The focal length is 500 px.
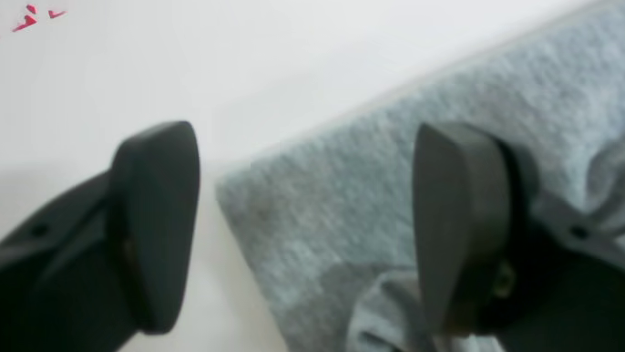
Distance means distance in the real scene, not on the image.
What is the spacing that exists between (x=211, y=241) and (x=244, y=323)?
3.3 cm

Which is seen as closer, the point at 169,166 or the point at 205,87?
the point at 169,166

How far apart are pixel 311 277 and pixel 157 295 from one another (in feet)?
0.295

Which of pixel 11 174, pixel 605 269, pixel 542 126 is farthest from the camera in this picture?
pixel 11 174

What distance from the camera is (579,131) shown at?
0.146 m

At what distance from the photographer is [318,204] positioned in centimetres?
17.4

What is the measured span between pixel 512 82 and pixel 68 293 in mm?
132

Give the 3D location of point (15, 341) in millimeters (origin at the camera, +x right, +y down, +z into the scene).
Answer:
(-40, 22, 66)

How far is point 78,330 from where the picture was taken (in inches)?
3.05

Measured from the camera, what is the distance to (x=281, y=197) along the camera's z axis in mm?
178

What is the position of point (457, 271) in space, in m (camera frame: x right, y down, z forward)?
(0.024, 0.016, 0.083)

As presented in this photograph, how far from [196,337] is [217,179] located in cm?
6.3

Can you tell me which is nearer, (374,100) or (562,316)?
(562,316)

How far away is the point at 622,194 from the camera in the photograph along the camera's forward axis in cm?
14.2

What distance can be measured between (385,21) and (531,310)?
0.113m

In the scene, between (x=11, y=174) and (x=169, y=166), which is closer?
(x=169, y=166)

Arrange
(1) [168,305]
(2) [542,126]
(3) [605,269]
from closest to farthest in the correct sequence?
(3) [605,269] < (1) [168,305] < (2) [542,126]

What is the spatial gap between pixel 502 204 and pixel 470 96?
0.085 meters

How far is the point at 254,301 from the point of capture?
0.185 meters

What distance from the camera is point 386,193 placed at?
16.8cm

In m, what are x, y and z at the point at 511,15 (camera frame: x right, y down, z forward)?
(0.062, -0.050, 0.154)

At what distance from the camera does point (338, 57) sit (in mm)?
170

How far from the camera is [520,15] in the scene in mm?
154
